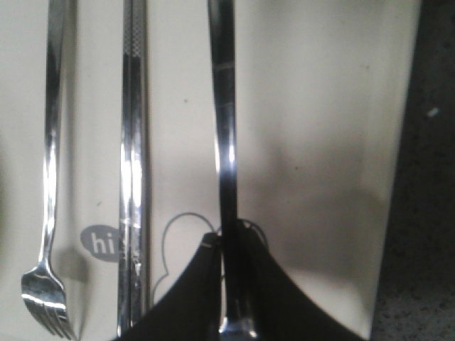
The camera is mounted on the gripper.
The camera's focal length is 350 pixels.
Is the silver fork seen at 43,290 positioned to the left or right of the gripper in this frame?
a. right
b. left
b
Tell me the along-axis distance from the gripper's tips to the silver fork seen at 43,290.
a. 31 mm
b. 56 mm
a
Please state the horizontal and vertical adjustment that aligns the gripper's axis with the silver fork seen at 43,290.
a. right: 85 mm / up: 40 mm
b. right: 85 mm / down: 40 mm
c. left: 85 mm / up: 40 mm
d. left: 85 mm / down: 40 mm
d
